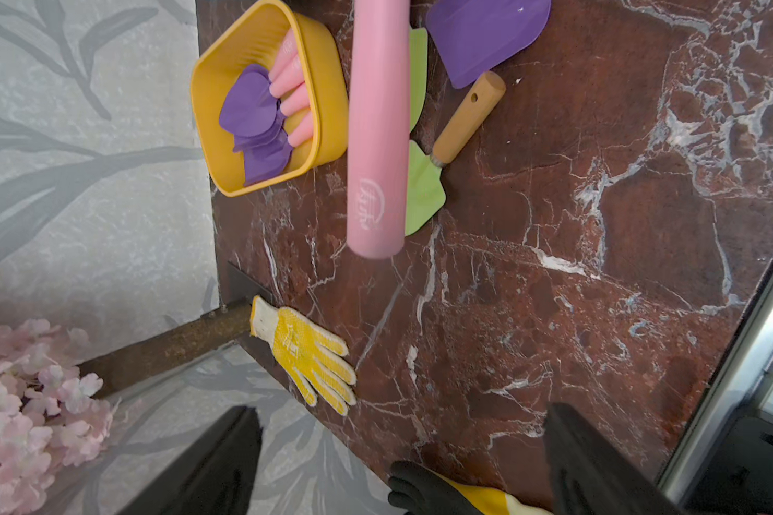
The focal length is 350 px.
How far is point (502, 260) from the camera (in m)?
0.319
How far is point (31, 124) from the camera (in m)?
0.469
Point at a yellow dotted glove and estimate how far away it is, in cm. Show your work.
Location: (308, 350)
Edge pixels: (273, 306), (351, 405)
Apparent size = √((351 − 273)² + (405 − 306)²) = 126 px
Actual size ≈ 19.2 cm
Distance = focal length × actual size ÷ apparent size = 350 × 19.2 ÷ 126 = 53.3 cm
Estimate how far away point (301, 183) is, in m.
0.474
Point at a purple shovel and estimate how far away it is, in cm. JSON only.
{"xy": [489, 18], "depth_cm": 26.8}
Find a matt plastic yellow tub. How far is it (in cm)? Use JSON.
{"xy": [249, 42], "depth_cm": 40.8}
